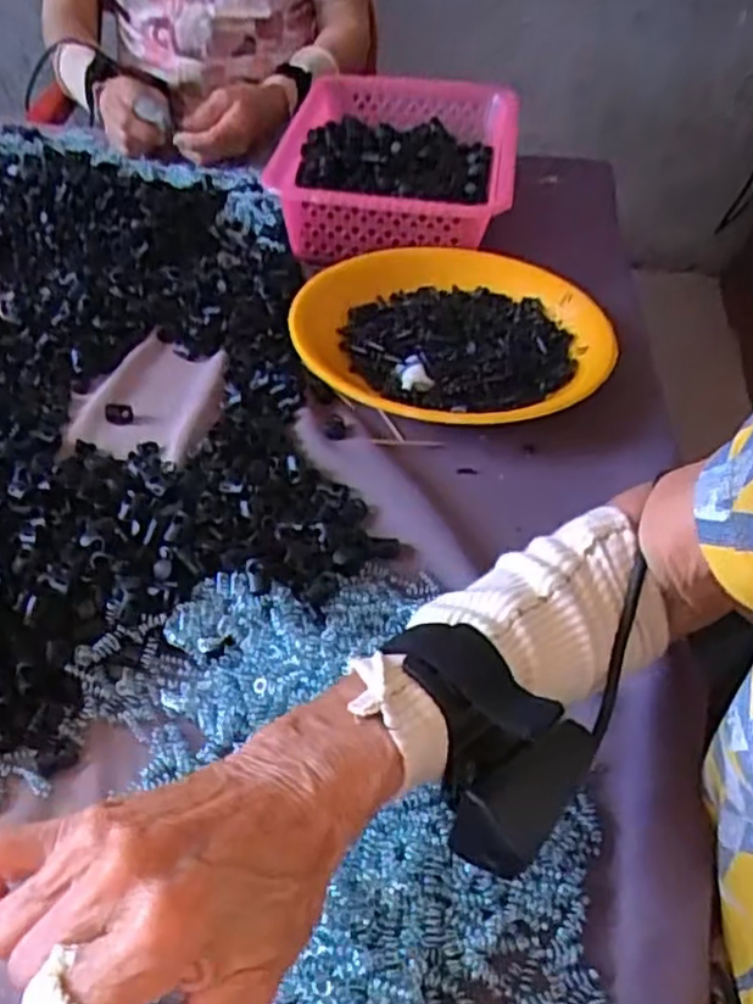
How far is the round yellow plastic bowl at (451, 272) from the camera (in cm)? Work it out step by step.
Edge pixels: (289, 328), (619, 345)
Actual size ≈ 26.2 cm
Apparent size = √((619 − 289)² + (345 − 328)²) = 330 px
Focal length ≈ 790 px
Depth = focal length × actual size ÷ apparent size = 790 × 26.2 ÷ 330 = 62.7 cm
